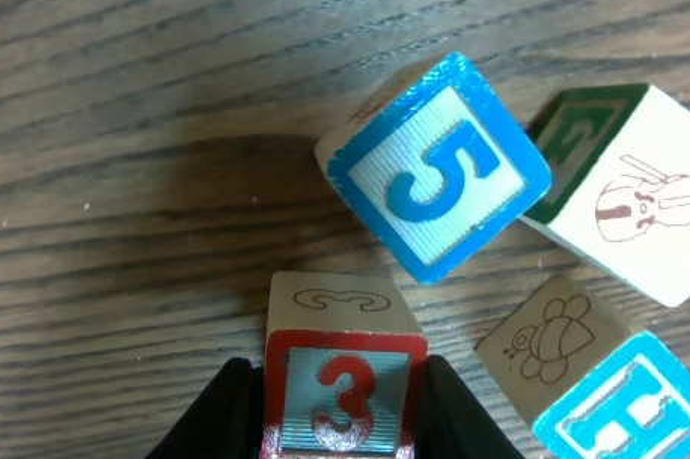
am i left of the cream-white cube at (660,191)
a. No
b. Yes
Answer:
b
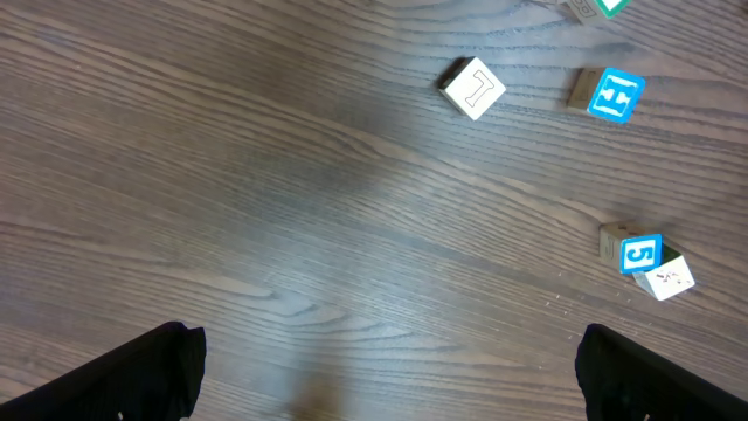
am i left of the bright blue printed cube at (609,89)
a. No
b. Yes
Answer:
b
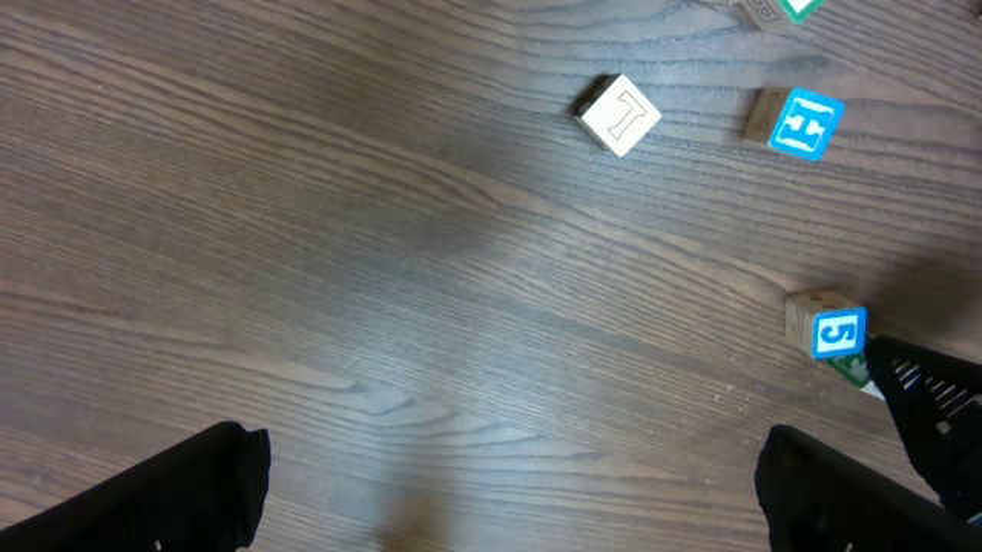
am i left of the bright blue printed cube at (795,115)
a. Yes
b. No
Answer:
a
